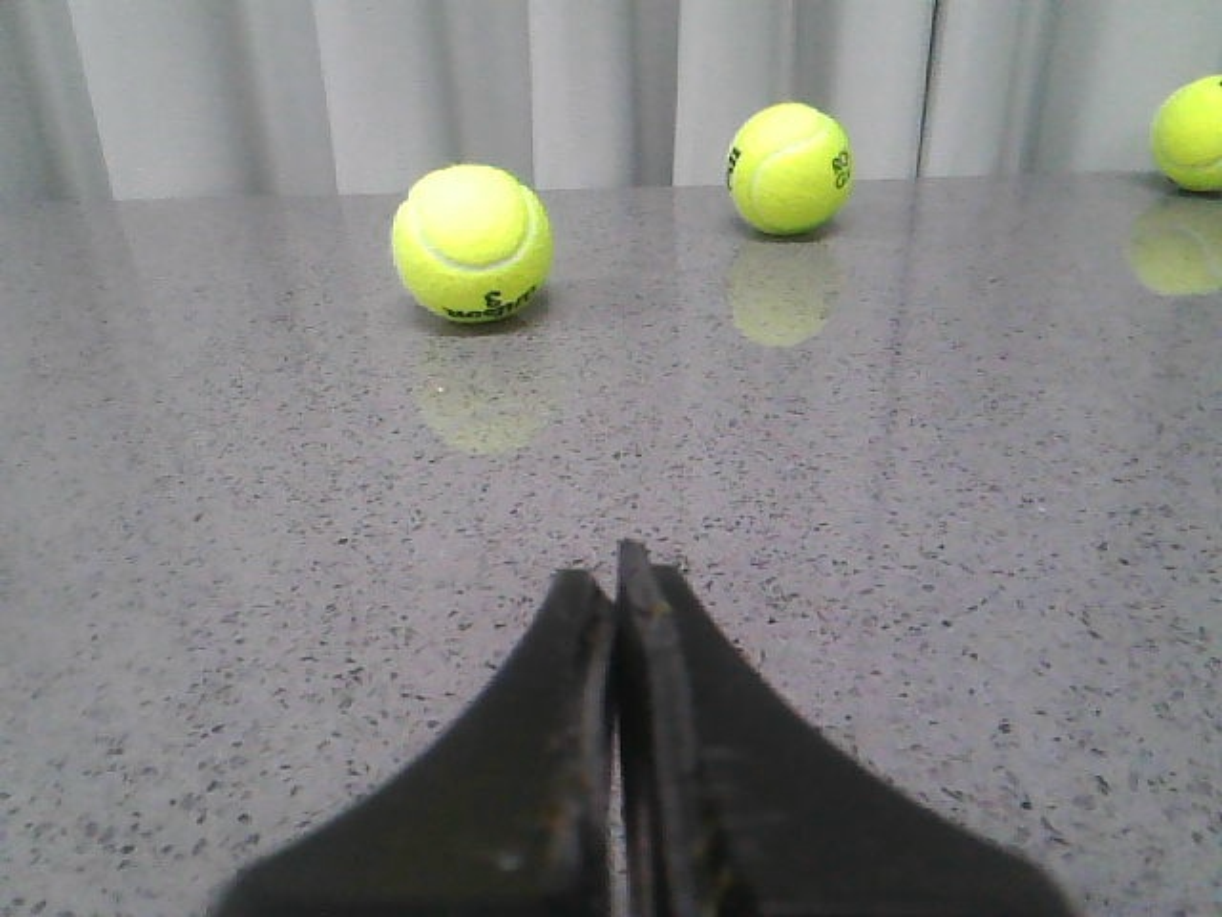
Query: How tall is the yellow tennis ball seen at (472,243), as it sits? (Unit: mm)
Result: I'd say 63 mm.
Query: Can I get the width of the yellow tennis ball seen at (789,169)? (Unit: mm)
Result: My estimate is 65 mm.
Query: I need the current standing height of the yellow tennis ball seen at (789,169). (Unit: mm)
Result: I'd say 63 mm.
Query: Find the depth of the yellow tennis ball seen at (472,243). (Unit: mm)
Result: About 376 mm from the camera.
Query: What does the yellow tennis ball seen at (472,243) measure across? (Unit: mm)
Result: About 66 mm.
